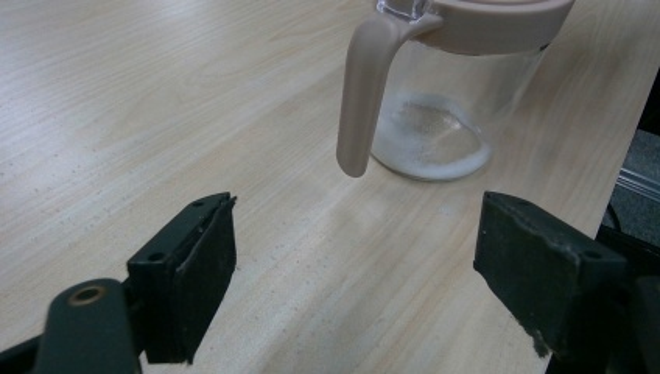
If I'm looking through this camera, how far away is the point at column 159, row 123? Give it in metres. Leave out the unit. 0.214
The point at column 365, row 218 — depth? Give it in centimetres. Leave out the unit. 17.3
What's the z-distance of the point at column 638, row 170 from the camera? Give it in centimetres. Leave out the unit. 97.7
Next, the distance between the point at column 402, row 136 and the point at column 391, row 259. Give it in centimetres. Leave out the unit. 6.3
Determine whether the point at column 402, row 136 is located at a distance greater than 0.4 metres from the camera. no
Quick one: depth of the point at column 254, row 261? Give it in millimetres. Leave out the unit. 157
